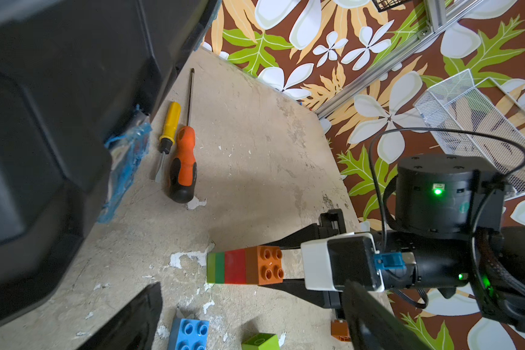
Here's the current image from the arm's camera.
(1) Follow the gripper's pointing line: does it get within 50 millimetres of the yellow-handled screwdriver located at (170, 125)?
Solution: Nope.
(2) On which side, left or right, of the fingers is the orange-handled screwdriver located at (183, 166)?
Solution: left
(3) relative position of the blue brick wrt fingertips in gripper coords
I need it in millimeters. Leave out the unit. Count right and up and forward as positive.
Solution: -63, -123, +50
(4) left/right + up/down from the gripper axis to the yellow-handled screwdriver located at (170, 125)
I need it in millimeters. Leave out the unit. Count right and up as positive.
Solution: -116, +23
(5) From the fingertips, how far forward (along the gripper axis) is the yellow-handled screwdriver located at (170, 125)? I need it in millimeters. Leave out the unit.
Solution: 222
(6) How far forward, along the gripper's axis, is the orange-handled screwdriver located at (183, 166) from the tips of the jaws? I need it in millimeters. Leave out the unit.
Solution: 169
